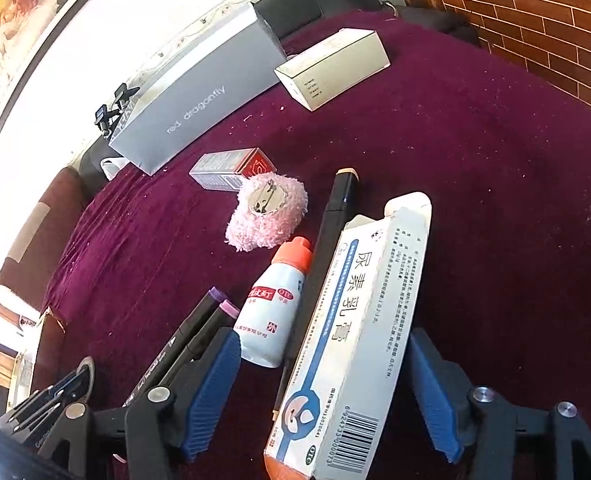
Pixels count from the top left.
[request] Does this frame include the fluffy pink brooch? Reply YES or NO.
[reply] YES
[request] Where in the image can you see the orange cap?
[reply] column 293, row 253
